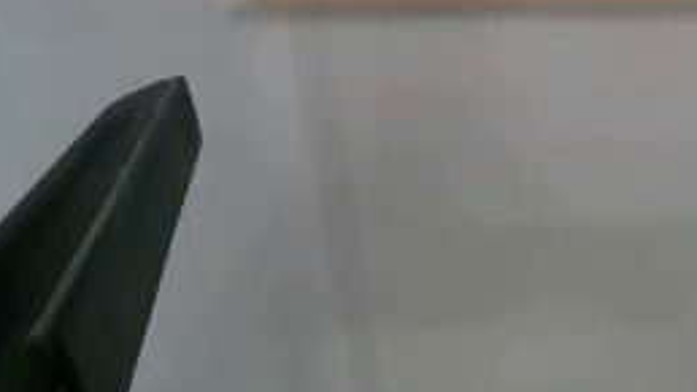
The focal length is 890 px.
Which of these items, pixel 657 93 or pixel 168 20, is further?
pixel 657 93

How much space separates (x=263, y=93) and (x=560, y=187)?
0.228 meters

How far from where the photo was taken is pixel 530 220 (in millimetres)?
664

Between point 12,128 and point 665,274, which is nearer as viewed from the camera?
point 12,128

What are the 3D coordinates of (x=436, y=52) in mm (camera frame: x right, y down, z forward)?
(56, -91, 552)

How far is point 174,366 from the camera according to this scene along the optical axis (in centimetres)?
45.3

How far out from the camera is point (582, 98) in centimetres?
57.0

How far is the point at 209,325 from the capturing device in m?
0.500

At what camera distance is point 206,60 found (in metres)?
0.464

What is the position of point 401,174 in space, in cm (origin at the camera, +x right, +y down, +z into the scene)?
(3.9, -1.7, 63.9)

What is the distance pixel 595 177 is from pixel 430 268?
0.162 meters

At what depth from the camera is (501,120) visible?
0.591m

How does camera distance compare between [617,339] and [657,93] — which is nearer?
[657,93]

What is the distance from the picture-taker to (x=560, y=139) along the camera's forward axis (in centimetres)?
59.9

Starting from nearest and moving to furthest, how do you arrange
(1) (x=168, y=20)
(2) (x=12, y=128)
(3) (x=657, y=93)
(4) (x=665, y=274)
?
(2) (x=12, y=128)
(1) (x=168, y=20)
(3) (x=657, y=93)
(4) (x=665, y=274)

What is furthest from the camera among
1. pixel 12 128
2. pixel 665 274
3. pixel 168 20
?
pixel 665 274

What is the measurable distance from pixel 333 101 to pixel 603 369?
0.395m

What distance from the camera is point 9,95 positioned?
294mm

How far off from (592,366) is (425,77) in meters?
0.375

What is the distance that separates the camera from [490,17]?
527 millimetres

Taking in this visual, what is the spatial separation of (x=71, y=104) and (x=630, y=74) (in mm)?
361

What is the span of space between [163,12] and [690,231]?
44.2 centimetres

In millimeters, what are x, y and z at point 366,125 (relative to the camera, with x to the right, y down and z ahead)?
(13, -49, 604)
